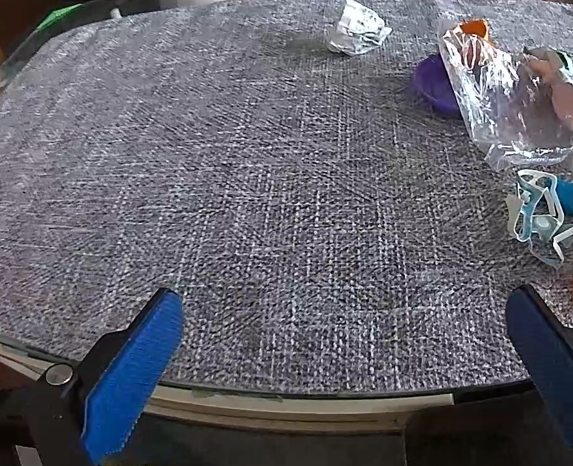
| camera depth of the purple dish near 431,80 (cm) | 25.3 |
| range the purple dish near 431,80 to the crumpled white wrapper near 357,28 (cm) | 7.3 |
| the spot at 221,350 to the table near 283,402 straight line (cm) | 3.7 |
| the spot at 491,327 camera range (cm) | 16.2 |
| the crumpled white wrapper near 357,28 or the table near 283,402 farther away | crumpled white wrapper |
| the spot at 224,364 → the grey cloth near 219,183 length (cm) | 11.0 |
| camera range to the grey cloth near 219,183 (cm) | 23.7 |
| the face mask near 537,215 camera range (cm) | 17.6 |
